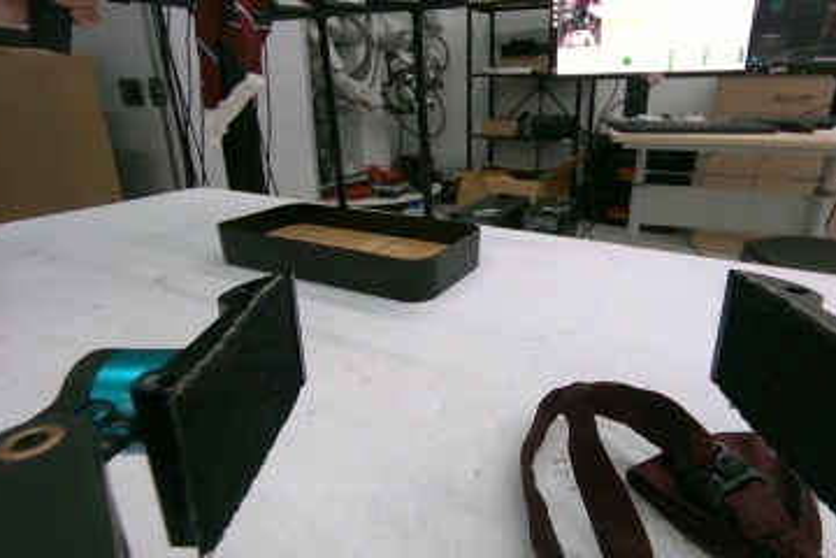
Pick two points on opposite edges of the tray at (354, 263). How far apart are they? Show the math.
Real span ≈ 19.9 cm
Edges: (220, 234), (473, 267)
Apparent span = √((473 - 220)² + (267 - 234)²) = 255 px
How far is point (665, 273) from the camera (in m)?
0.38
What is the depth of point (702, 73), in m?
1.59
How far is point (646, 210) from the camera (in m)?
1.86
